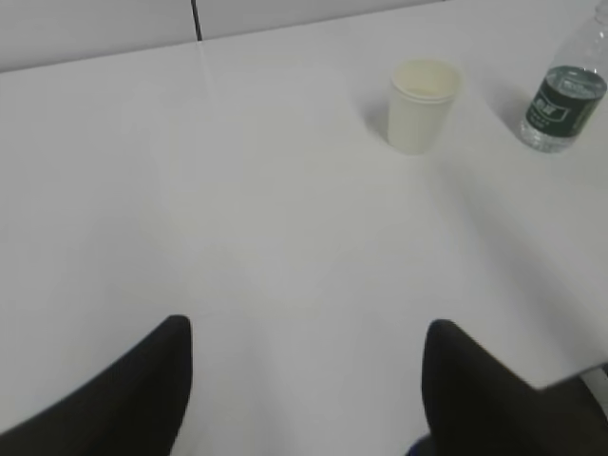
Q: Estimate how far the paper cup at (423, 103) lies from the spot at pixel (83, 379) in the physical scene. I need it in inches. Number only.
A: 15.0
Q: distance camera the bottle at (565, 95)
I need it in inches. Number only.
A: 18.7
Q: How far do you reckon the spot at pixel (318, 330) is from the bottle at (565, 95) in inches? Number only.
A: 13.5
